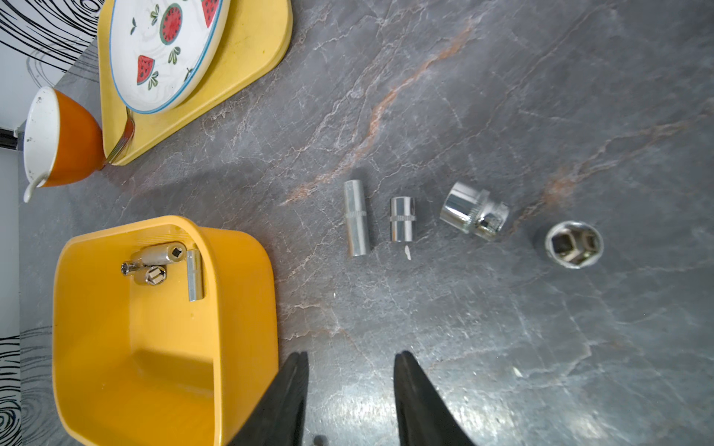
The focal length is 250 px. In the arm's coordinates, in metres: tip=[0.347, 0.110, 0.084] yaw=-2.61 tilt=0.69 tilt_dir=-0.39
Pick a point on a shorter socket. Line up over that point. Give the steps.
Shorter socket: pixel (402, 217)
Going straight down, the gripper lands at: (403, 314)
Error right in the picture ≈ 0.004 m
Error up in the picture ≈ 0.057 m
Picture right, in the arm's axes = (cos(yaw), sin(yaw)) = (cos(-2.61), sin(-2.61)) = (-0.862, -0.507)
Picture up, in the arm's axes = (-sin(yaw), cos(yaw)) = (0.507, -0.862)
Move = error right × picture right + error up × picture up = 0.004 × (-0.862, -0.507) + 0.057 × (0.507, -0.862) = (0.025, -0.051) m
Goal = tip + move = (0.347, 0.110) + (0.025, -0.051) = (0.372, 0.059) m
Length of the move = √(0.025² + (-0.051)²) = 0.057 m
Already lined up (within 0.02 m)? 0.057 ≥ 0.02, so no
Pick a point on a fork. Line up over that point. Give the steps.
Fork: pixel (130, 127)
Going straight down, the gripper lands at: (403, 314)
Error right in the picture ≈ -0.343 m
Error up in the picture ≈ 0.174 m
Picture right, in the arm's axes = (cos(yaw), sin(yaw)) = (cos(-2.61), sin(-2.61)) = (-0.862, -0.507)
Picture up, in the arm's axes = (-sin(yaw), cos(yaw)) = (0.507, -0.862)
Move = error right × picture right + error up × picture up = -0.343 × (-0.862, -0.507) + 0.174 × (0.507, -0.862) = (0.384, 0.024) m
Goal = tip + move = (0.347, 0.110) + (0.384, 0.024) = (0.731, 0.134) m
Length of the move = √(0.384² + 0.024²) = 0.385 m
Already lined up (within 0.02 m)? 0.385 ≥ 0.02, so no
